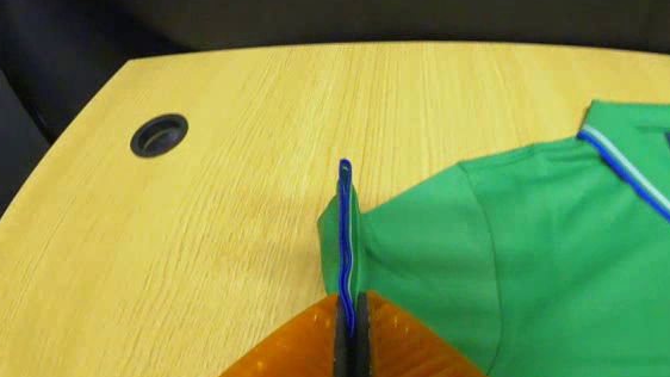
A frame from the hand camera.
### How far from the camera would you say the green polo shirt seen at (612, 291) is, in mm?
147 millimetres

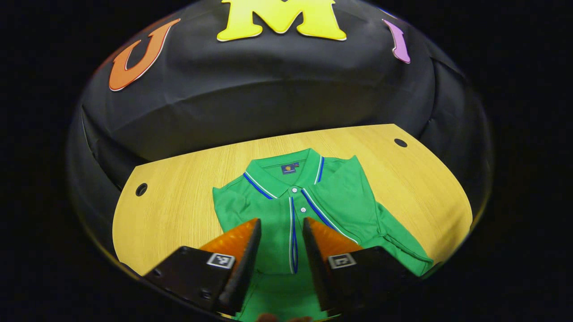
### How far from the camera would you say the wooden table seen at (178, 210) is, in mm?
209 millimetres

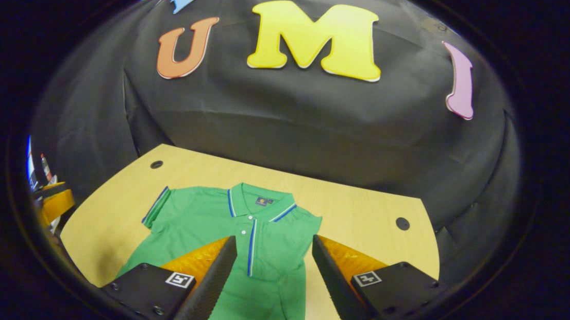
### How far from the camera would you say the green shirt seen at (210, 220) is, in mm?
318 millimetres

